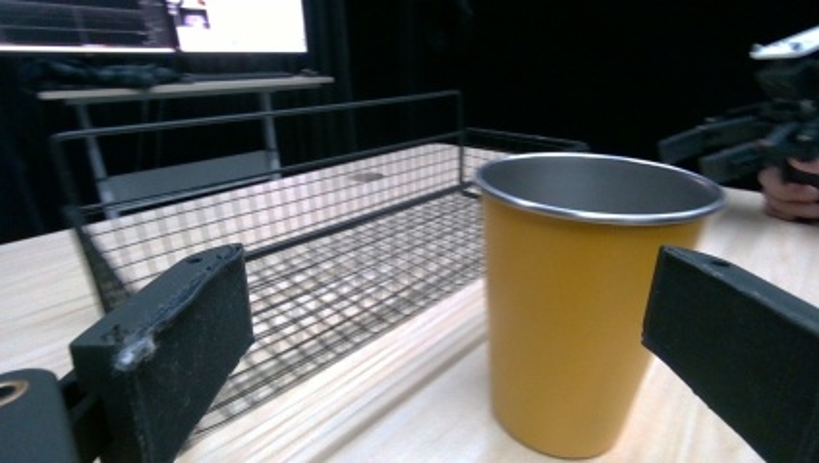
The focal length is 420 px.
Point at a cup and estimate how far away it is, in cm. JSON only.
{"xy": [559, 352], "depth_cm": 14.8}
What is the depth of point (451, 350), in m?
0.240
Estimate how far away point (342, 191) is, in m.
0.530
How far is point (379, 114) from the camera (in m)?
1.674
